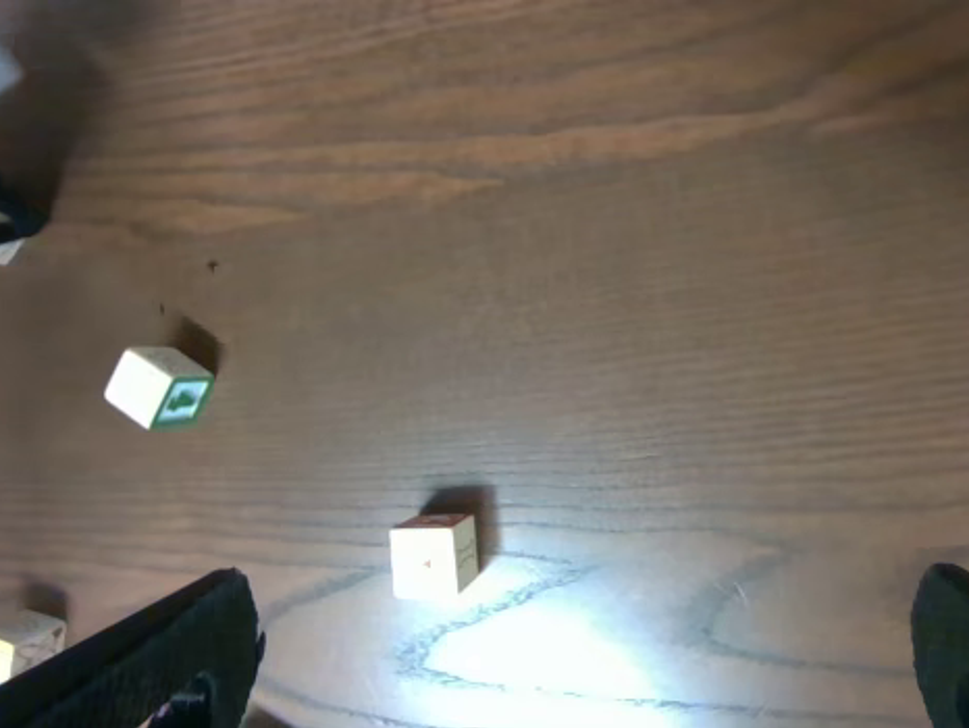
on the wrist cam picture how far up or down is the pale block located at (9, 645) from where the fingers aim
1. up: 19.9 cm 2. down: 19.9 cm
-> 2
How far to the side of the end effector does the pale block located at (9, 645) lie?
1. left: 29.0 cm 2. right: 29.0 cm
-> 1
